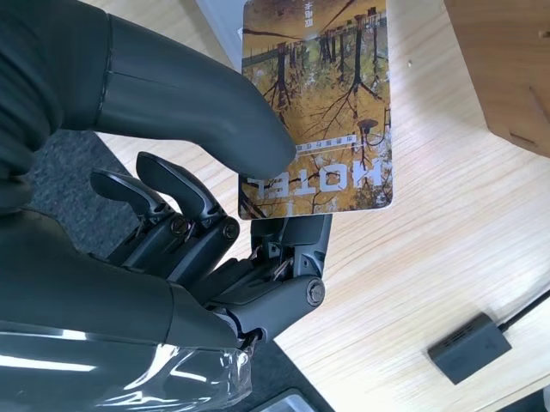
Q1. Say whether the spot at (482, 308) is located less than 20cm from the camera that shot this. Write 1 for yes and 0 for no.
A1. 0

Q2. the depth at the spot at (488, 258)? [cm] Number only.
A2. 31.0

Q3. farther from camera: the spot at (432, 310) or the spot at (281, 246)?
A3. spot at (432, 310)

